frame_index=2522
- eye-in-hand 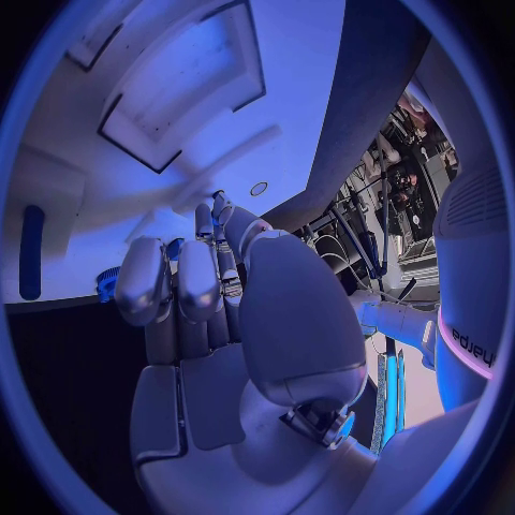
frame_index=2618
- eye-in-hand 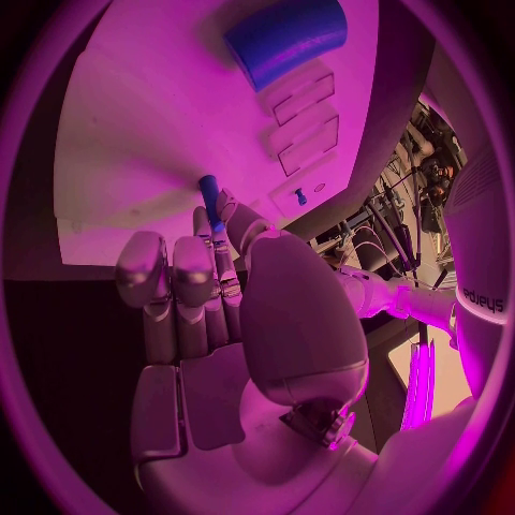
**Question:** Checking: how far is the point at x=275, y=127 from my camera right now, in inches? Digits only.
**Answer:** 4.5

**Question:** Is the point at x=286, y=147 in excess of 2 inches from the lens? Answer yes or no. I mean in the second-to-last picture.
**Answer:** yes

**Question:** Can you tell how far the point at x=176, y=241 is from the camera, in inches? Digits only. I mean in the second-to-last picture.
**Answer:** 6.6

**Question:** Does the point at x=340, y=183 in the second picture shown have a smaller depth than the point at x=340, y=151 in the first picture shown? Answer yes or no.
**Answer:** no

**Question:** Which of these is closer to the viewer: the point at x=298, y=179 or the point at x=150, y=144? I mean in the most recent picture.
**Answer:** point at x=150, y=144

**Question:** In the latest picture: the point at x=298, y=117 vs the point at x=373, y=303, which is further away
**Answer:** point at x=373, y=303

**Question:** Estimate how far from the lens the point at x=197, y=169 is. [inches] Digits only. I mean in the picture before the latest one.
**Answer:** 4.0

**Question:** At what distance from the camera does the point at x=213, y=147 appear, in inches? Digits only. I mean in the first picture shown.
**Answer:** 3.7

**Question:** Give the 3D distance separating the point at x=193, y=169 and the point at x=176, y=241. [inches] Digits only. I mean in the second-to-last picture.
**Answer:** 3.6

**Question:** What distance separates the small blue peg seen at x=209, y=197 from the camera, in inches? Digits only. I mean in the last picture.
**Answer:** 4.8

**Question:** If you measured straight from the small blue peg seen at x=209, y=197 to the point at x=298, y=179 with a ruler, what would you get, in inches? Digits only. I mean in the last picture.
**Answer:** 5.2

